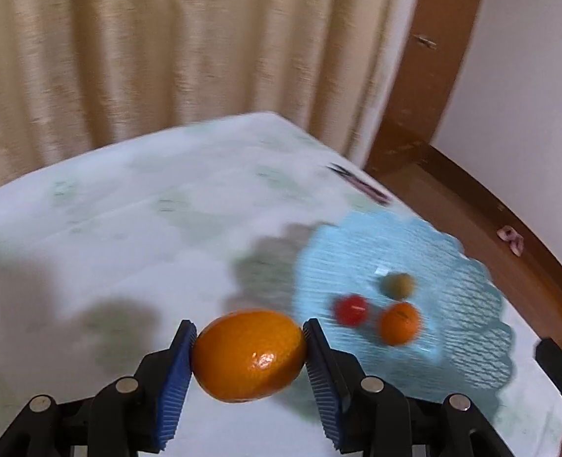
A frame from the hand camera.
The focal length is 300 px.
Estimate depth: the spot at (336,385). Report lengths in centimetres. Answer: About 7.4 centimetres
Give the depth of the spot at (441,164) relative to the camera. Report lengths in centimetres. Answer: About 220.5 centimetres
Tell me how far it is between the spot at (440,376) and the spot at (441,164). Report lengths in centimetres. Answer: About 239.9 centimetres
Looking at this photo, what's the depth of the spot at (46,136)? Report lengths in centimetres. Answer: About 39.0 centimetres
